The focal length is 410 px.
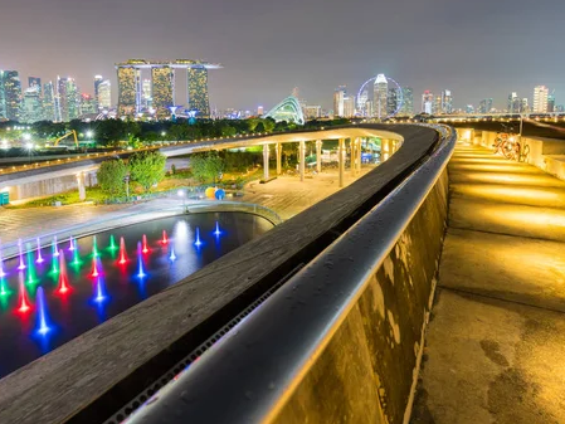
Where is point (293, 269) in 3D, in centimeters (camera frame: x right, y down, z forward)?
(5, 30, 211)

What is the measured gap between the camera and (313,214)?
3.68m

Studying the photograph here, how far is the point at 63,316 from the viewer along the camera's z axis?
1744 centimetres

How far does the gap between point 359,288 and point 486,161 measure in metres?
19.0

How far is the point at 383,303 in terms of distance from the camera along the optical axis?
2.54 meters

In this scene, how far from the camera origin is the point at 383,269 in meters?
2.72

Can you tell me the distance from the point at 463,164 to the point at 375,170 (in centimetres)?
1175

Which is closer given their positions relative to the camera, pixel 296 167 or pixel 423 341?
pixel 423 341

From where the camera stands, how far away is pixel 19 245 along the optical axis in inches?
1017

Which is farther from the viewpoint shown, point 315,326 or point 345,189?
point 345,189

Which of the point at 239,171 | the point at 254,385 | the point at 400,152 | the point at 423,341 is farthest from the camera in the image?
the point at 239,171

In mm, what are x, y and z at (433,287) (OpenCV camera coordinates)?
(1543, 774, 4336)

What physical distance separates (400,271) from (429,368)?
688 millimetres

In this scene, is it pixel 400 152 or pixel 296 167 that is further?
pixel 296 167

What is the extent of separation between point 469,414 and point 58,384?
7.38 ft

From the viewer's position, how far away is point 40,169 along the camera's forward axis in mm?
34437

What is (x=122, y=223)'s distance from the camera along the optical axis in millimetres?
33155

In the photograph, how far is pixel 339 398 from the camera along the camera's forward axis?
167 cm

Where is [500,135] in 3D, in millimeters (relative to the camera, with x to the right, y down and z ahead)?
(11668, -4144, 22774)

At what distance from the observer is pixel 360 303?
2.19 m

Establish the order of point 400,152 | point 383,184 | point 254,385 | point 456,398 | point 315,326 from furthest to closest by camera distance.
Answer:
point 400,152
point 383,184
point 456,398
point 315,326
point 254,385

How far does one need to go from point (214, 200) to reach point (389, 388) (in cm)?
3941

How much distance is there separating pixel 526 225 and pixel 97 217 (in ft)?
111
